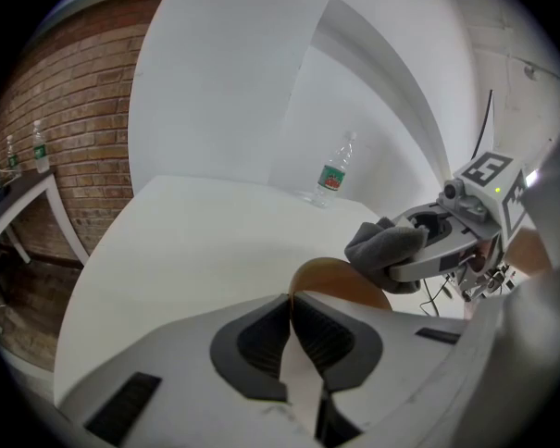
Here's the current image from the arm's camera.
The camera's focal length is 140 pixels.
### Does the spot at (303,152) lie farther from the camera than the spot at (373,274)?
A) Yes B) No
A) Yes

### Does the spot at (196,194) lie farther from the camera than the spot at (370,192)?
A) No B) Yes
A) No

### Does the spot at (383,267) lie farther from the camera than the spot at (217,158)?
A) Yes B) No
B) No

